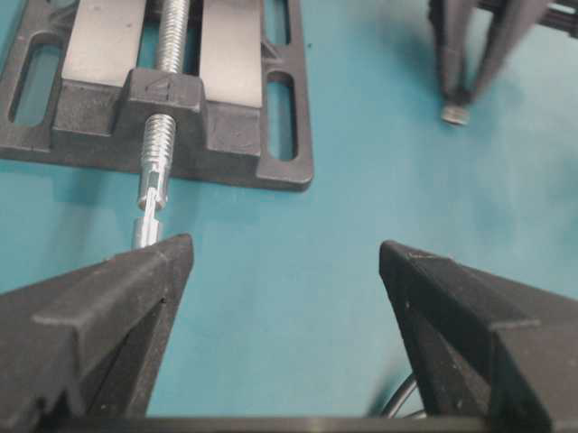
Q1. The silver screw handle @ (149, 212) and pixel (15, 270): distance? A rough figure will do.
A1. I'd say 0.07 meters.

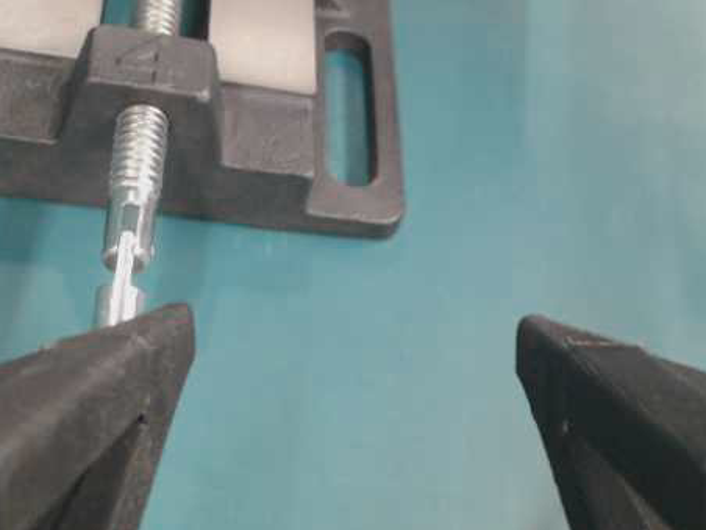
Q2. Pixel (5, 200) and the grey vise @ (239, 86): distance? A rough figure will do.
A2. I'd say 0.08 meters.

